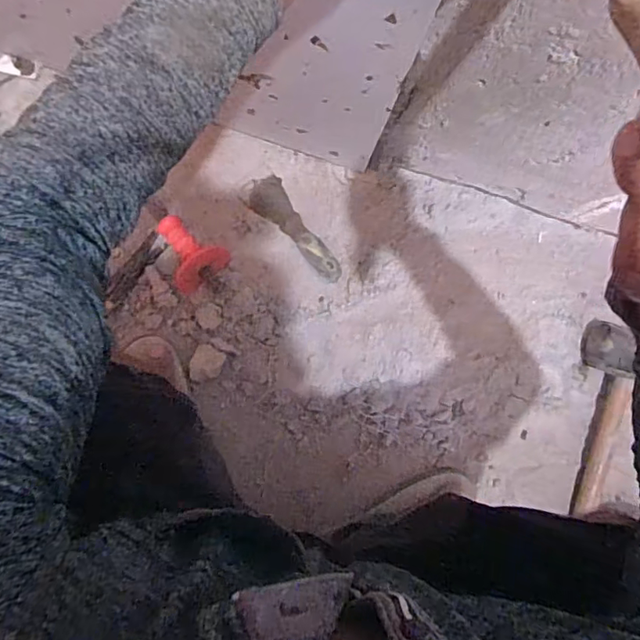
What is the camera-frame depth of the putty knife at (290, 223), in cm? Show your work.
Edges: (252, 181), (341, 271)
True size parallel to the image plane ≈ 17.8 cm
Apparent size = √((341 − 252)² + (271 − 181)²) = 127 px
Focal length ≈ 550 px
Depth = focal length × true size ÷ apparent size = 550 × 17.8 ÷ 127 = 77.1 cm
